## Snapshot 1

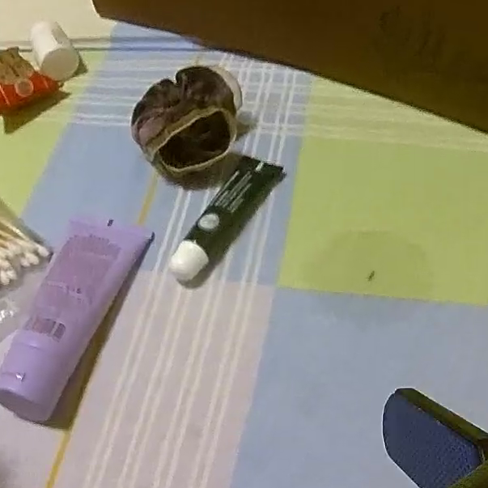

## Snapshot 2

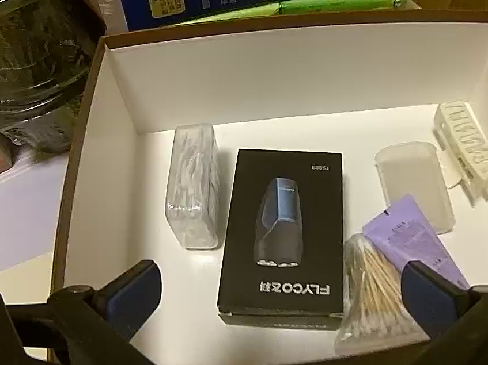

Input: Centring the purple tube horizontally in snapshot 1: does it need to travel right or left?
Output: Right.
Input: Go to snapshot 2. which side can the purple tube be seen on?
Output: Right.
